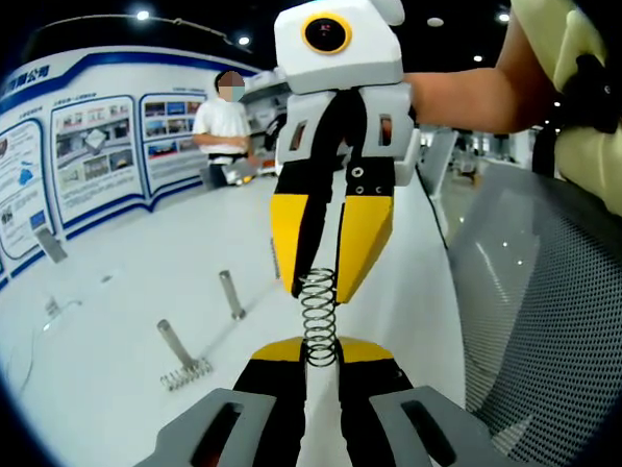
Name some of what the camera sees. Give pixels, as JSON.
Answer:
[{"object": "spring", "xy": [318, 316]}]

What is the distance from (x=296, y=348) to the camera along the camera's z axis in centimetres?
9.3

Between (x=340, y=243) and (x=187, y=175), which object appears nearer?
(x=340, y=243)

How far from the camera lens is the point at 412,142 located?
95mm

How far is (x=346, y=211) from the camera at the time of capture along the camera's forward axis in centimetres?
9.1

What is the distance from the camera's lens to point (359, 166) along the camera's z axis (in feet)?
0.317

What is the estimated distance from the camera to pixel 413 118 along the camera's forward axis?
0.106 metres

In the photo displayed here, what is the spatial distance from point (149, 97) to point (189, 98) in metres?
0.546

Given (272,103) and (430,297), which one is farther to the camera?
(272,103)

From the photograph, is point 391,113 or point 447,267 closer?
point 391,113

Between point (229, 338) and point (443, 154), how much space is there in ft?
3.927

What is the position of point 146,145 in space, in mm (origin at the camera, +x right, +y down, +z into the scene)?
(-1651, -878, 1624)

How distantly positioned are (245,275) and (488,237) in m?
0.349

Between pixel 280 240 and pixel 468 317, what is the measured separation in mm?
221

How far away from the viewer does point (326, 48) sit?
0.090 m

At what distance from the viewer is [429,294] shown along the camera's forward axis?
0.739 feet

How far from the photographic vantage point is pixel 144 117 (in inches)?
59.23

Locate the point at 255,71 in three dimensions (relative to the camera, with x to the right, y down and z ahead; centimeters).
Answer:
(-91.9, -264.9, 282.1)
